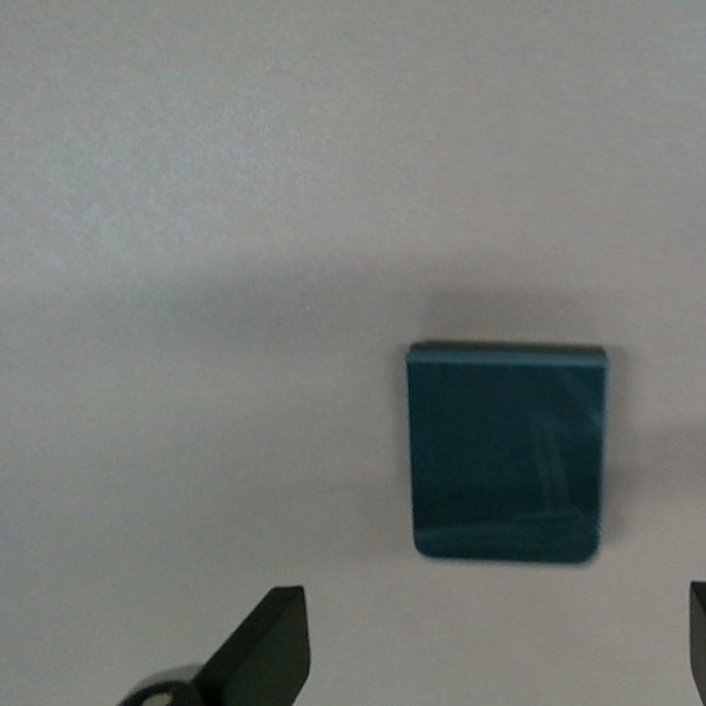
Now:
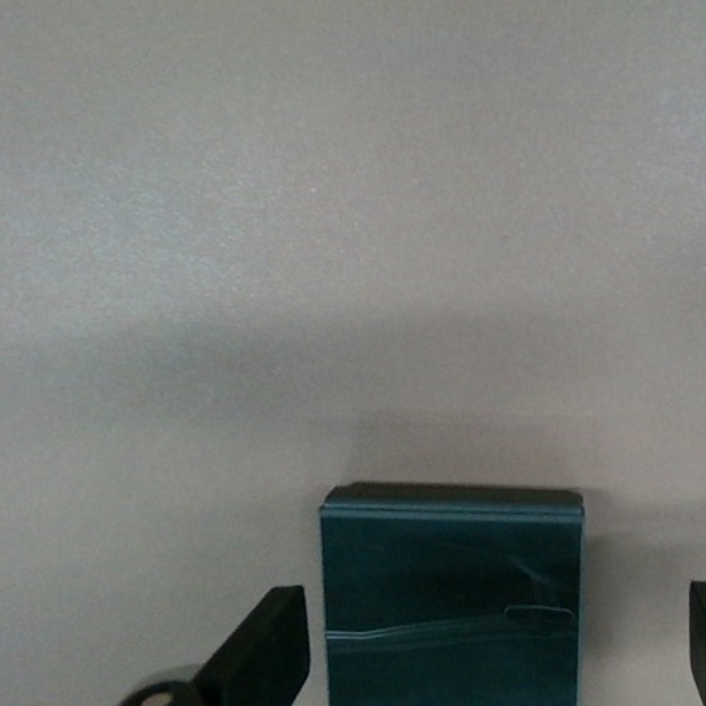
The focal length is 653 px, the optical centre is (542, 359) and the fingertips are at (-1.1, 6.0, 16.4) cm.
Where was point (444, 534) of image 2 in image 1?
[501, 374]
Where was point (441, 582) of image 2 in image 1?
[497, 410]
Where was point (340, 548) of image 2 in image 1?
[421, 386]
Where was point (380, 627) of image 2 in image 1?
[452, 446]
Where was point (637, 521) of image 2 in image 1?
[649, 370]
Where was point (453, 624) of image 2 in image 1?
[506, 442]
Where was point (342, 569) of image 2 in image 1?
[422, 401]
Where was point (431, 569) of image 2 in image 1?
[490, 400]
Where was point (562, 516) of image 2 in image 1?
[589, 361]
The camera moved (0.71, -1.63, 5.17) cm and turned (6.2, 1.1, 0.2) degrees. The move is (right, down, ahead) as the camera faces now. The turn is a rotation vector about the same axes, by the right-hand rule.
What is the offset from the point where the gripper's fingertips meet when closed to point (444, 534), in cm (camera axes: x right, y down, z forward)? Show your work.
Same point in image 1: (501, 374)
Lens distortion: small
Corrected for the turn = (501, 374) rotated by (-6.2, -1.1, -0.2) degrees = (488, 445)
Disparity in y = 445 - 534 = -89 px
Pixels from centre = 445 - 359 = 86 px
Depth = (focal length * move down - pixels from centre * move ahead) / disparity = (653 * (-1.63) - 86 * 5.17) / (-89) = (-1064.39 - 444.62) / (-89) = -1509.01 / (-89) = 17.0 cm
Right of the camera = (x - centre x) * depth / focal length = (444 - 542) * 17.0 / 653 = -2.6 cm
Down from the camera = (y - centre y) * depth / focal length = (534 - 359) * 17.0 / 653 = 4.6 cm
Offset = (right, down, depth) - fingertips = (-2.6, 4.6, 17.0) - (-1.1, 6.0, 16.4) = (-1.5, -1.4, 0.6) cm
Would the fingertips close on that exact spot? maybe
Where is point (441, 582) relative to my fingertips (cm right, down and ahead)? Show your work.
Same point in image 1: (497, 410)
Lens distortion: small
Corrected for the turn = (497, 410) rotated by (-6.2, -1.1, -0.2) degrees = (484, 482)
Disparity in y = 482 - 582 = -100 px
Pixels from centre = 482 - 359 = 123 px
Depth = (focal length * move down - pixels from centre * move ahead) / disparity = (653 * (-1.63) - 123 * 5.17) / (-100) = (-1064.39 - 635.91) / (-100) = -1700.3 / (-100) = 17.0 cm
Right of the camera = (x - centre x) * depth / focal length = (441 - 542) * 17.0 / 653 = -2.6 cm
Down from the camera = (y - centre y) * depth / focal length = (582 - 359) * 17.0 / 653 = 5.8 cm
Offset = (right, down, depth) - fingertips = (-2.6, 5.8, 17.0) - (-1.1, 6.0, 16.4) = (-1.5, -0.2, 0.6) cm
Would the fingertips close on that exact spot? maybe
